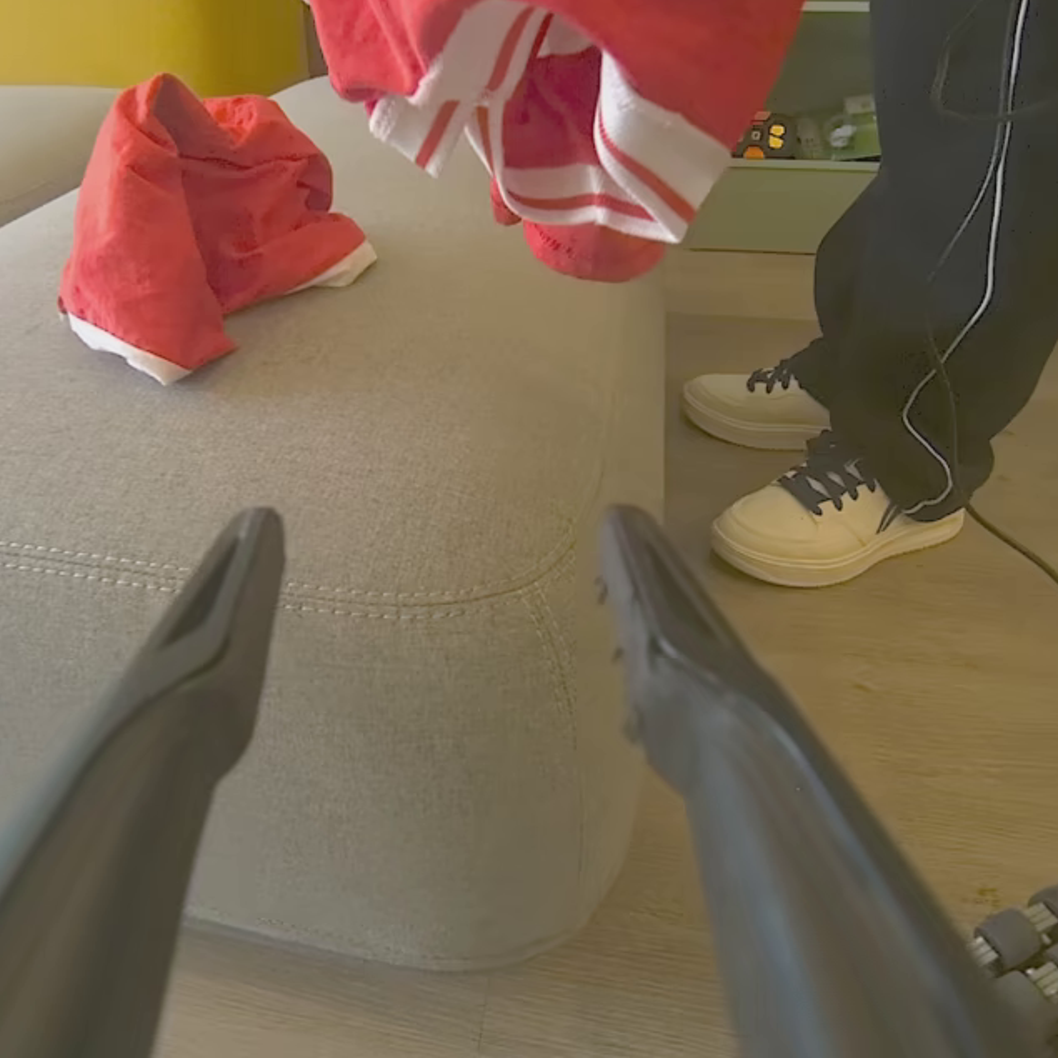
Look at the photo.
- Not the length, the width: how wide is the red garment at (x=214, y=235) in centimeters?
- ~15.4 centimeters
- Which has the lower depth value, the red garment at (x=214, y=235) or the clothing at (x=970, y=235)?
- The red garment
